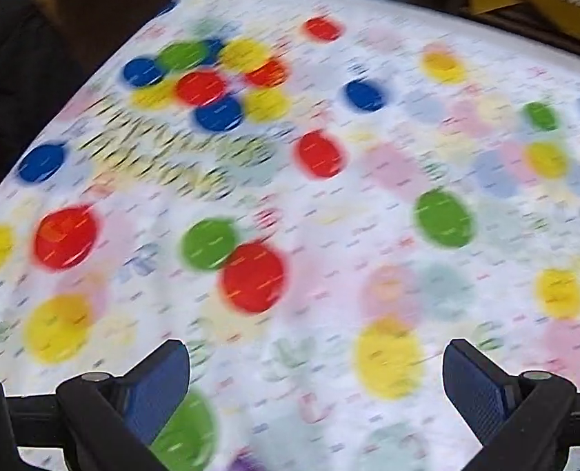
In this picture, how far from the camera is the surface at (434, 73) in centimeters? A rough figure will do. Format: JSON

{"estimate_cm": 47}

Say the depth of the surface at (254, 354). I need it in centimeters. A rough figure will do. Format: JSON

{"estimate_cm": 28}

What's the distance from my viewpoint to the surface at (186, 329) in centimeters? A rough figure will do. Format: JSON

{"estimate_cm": 29}

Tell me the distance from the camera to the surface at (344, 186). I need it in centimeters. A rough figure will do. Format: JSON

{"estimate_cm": 37}

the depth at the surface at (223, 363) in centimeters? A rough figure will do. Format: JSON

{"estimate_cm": 28}

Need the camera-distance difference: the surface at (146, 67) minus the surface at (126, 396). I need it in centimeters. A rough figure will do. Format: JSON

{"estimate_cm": 33}

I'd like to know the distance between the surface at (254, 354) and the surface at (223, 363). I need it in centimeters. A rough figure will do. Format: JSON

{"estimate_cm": 2}

